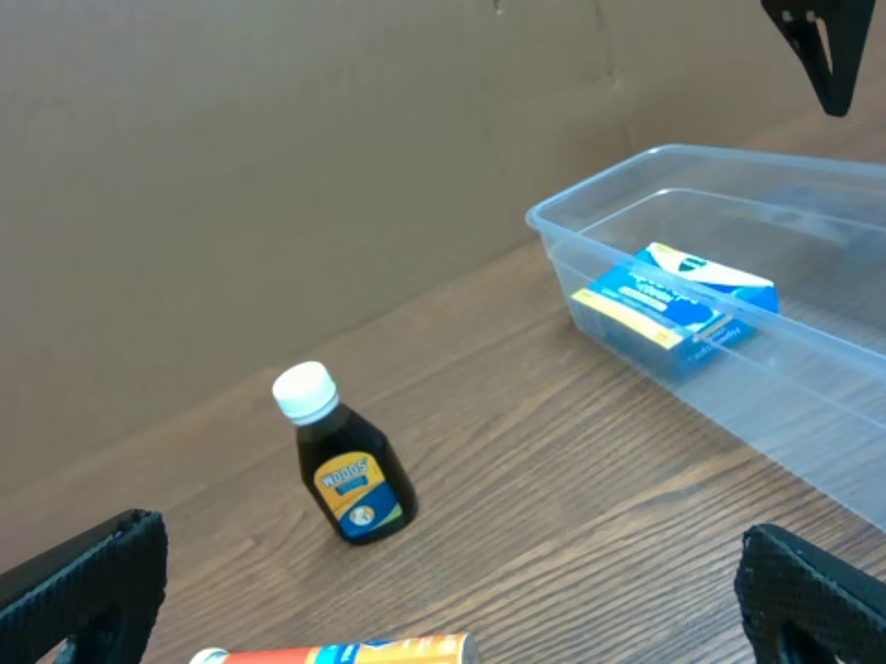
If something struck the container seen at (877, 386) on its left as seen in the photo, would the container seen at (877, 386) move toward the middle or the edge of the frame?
the edge

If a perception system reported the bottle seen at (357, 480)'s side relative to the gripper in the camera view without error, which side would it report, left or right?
left

